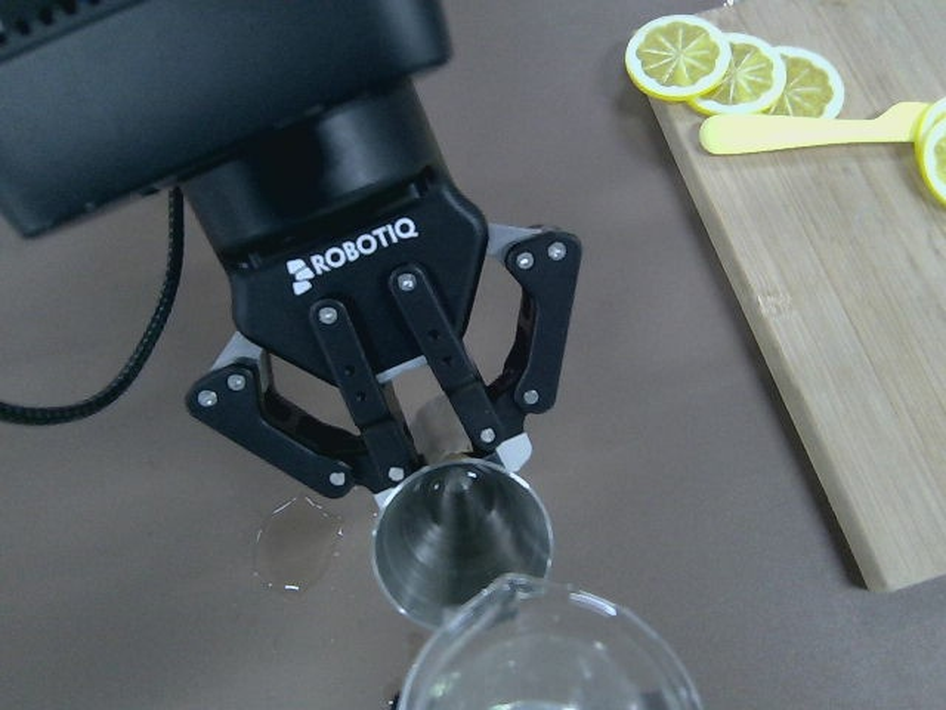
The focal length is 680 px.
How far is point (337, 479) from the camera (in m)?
0.20
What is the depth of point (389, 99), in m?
0.16
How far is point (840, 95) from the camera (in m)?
0.38
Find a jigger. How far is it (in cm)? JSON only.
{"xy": [463, 539], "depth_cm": 20.8}
